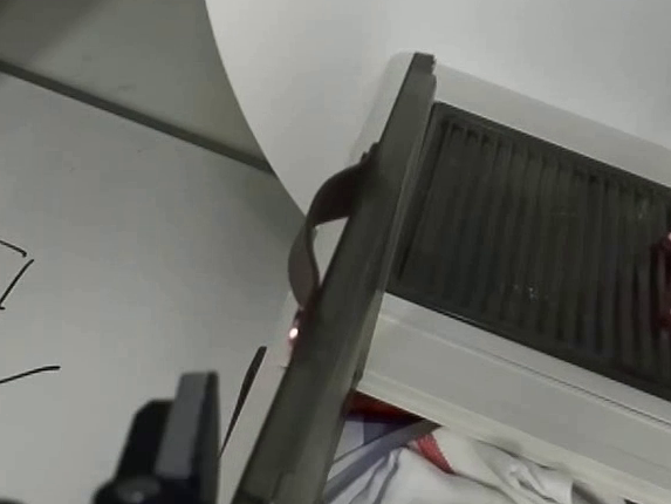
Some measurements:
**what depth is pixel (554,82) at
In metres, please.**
I'd estimate 0.658 metres.

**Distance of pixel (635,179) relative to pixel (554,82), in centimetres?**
9.4 centimetres

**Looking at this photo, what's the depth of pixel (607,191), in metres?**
Its depth is about 0.617 metres.

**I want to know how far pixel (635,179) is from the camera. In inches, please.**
The depth is 24.9 inches.

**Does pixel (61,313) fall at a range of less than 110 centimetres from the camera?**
Yes

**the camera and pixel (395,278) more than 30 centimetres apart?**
Yes

